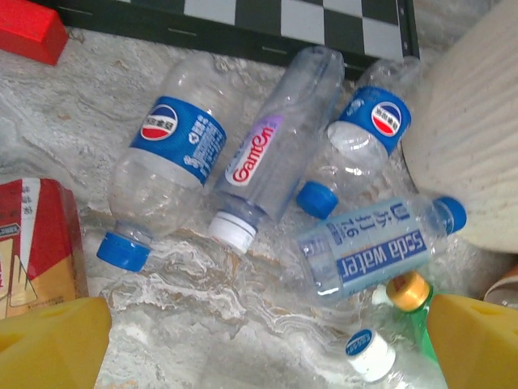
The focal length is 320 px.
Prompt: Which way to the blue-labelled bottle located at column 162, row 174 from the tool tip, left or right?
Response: left

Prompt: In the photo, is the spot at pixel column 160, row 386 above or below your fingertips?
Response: below

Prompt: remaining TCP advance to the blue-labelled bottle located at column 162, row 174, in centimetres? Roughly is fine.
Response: approx. 12 centimetres

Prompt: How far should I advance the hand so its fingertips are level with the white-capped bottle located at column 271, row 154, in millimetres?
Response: approx. 145 millimetres

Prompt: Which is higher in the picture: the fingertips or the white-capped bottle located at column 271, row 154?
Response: the white-capped bottle located at column 271, row 154

